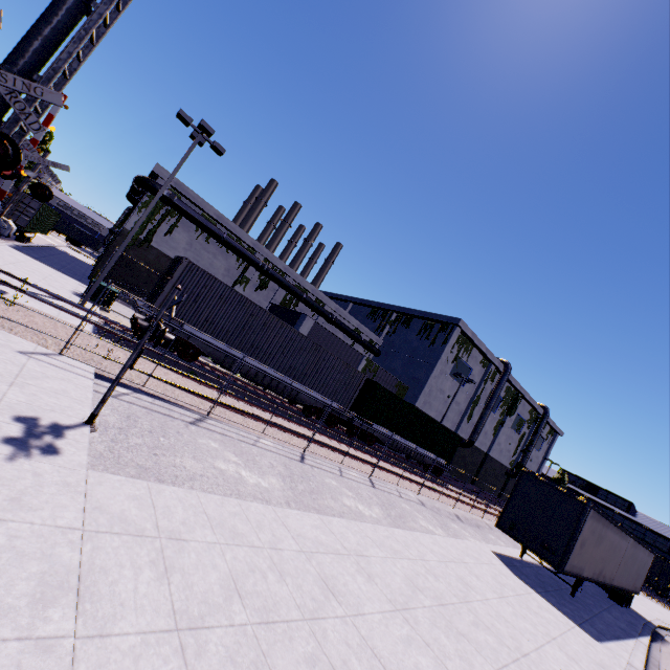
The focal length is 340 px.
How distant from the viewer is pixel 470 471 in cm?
4694

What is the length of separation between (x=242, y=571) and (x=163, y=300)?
12.1 meters

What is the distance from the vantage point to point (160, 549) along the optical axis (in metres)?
4.02

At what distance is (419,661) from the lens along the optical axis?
15.4 ft

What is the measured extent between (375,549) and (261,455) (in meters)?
4.07

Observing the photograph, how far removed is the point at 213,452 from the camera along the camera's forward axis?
8297 millimetres

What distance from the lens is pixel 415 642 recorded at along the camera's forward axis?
16.6ft

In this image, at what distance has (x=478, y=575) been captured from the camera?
32.5 feet

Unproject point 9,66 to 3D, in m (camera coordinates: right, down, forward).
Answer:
(-6.02, -4.97, 6.20)

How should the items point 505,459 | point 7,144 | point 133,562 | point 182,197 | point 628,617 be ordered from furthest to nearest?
1. point 505,459
2. point 182,197
3. point 628,617
4. point 7,144
5. point 133,562

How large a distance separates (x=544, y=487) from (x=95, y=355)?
668 inches

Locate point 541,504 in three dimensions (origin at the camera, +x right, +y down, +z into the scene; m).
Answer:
(8.44, 6.90, 13.67)

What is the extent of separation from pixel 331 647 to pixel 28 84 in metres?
10.2

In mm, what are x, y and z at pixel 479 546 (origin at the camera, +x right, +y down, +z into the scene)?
(5836, 8533, 13484)

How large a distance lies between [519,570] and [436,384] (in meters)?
25.4

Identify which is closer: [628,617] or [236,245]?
[628,617]

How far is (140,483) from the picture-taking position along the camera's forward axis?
198 inches

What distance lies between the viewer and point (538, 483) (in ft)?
46.2

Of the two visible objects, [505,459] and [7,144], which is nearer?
[7,144]

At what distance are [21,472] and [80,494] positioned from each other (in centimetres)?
68

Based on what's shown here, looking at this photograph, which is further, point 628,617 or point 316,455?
point 628,617

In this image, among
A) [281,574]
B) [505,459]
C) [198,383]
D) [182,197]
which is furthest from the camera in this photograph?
[505,459]

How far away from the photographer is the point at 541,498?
13750 mm
